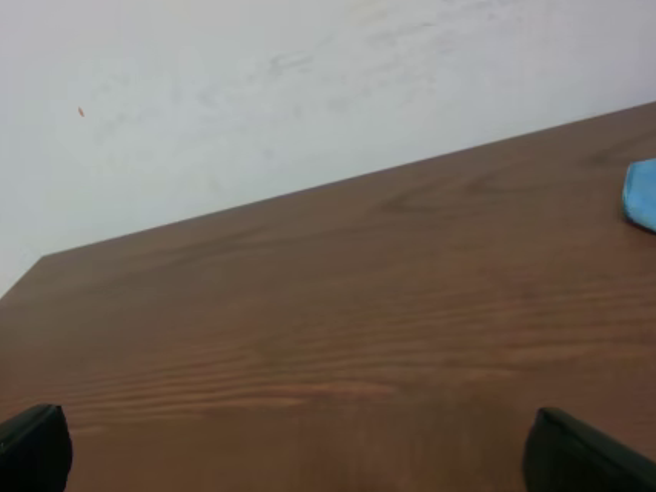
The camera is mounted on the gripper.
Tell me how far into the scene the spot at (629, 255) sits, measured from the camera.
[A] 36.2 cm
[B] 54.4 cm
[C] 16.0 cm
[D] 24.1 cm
[A]
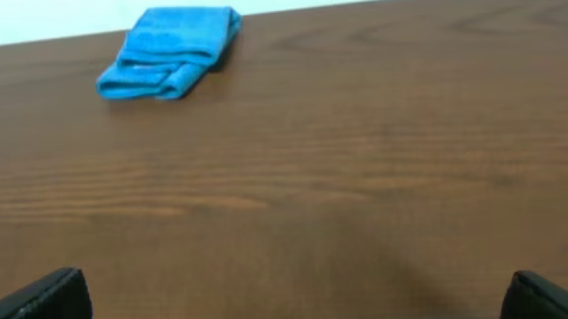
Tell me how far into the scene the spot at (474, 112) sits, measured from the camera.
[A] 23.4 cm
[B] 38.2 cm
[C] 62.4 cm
[B]
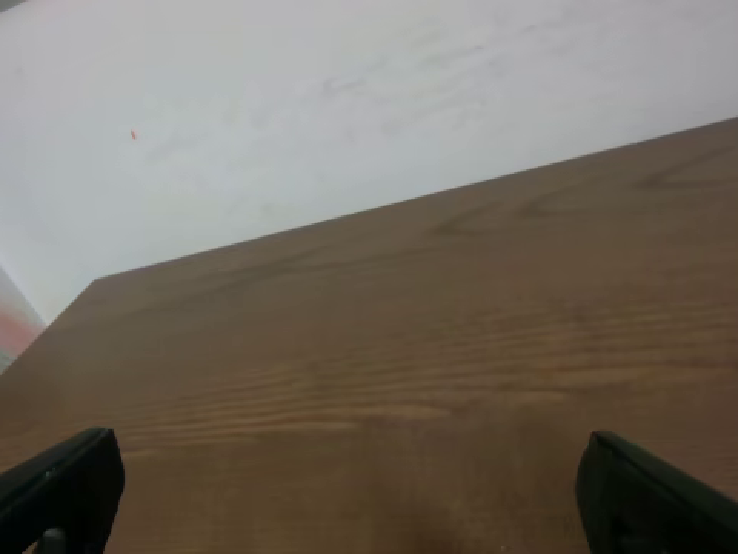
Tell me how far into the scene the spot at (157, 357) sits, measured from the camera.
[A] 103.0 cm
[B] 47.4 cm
[B]
